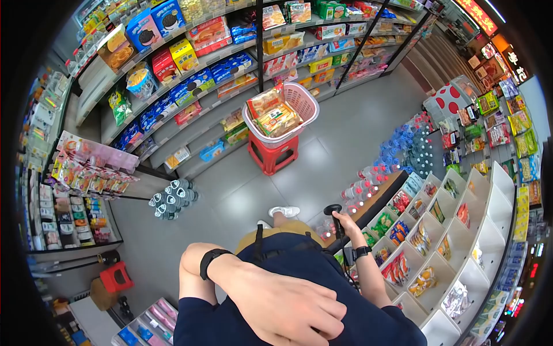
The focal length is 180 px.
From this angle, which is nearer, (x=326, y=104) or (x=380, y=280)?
(x=380, y=280)

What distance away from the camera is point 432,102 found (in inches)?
64.50

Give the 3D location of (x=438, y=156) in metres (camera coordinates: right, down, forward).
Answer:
(1.638, -0.259, 1.356)

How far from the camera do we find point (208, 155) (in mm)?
1357

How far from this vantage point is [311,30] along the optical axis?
784 mm

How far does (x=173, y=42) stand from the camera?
0.455 metres

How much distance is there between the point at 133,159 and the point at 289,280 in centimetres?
100.0

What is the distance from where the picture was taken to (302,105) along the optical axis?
1.076m

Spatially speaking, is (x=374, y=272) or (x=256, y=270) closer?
(x=256, y=270)

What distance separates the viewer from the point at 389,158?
1512 millimetres

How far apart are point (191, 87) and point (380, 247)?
136.9 centimetres

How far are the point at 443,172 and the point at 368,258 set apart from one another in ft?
5.265

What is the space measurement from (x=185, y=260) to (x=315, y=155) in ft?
5.230

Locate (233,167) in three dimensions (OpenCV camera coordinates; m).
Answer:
(-0.472, -0.123, 1.549)

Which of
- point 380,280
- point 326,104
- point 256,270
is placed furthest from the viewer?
point 326,104

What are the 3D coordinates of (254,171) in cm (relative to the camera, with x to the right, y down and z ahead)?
(-28.9, -8.8, 158.1)

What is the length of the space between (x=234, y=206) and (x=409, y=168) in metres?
1.743

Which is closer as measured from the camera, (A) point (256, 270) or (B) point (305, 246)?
(A) point (256, 270)

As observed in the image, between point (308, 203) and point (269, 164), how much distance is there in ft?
2.223

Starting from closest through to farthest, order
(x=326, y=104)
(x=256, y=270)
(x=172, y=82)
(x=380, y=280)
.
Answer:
(x=256, y=270) < (x=380, y=280) < (x=172, y=82) < (x=326, y=104)

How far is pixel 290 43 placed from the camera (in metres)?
0.738

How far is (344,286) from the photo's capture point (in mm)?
310

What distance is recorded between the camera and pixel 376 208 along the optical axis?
3.879 feet
